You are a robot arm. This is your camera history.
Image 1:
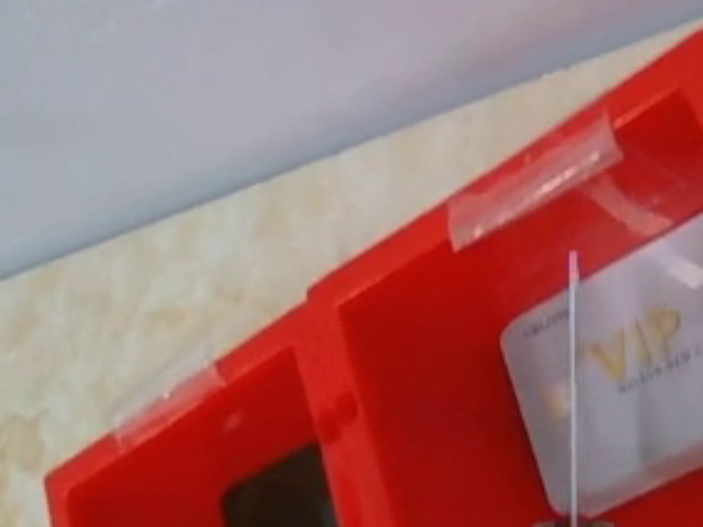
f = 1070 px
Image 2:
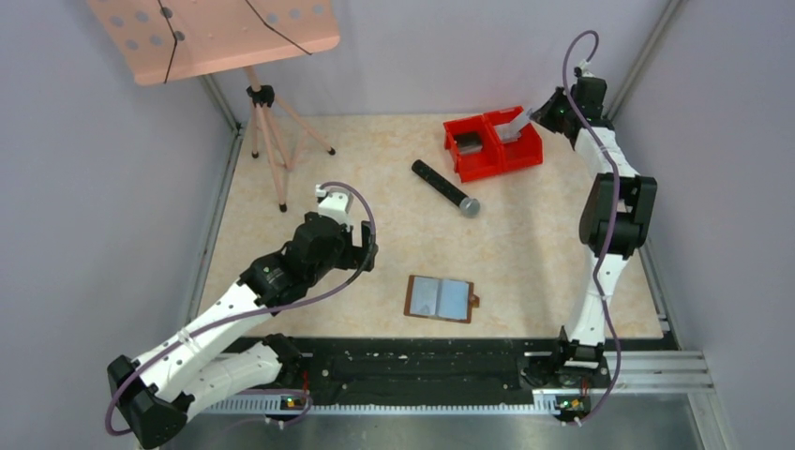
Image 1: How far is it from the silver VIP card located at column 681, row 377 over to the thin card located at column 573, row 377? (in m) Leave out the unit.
0.031
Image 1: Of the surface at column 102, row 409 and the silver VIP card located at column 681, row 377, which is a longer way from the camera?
surface at column 102, row 409
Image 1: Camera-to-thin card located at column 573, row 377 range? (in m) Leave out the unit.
0.273
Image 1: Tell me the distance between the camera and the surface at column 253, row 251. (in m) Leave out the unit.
0.420
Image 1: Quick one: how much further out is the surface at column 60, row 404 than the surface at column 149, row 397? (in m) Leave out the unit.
0.181
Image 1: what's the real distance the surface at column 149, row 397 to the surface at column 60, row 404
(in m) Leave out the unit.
0.195
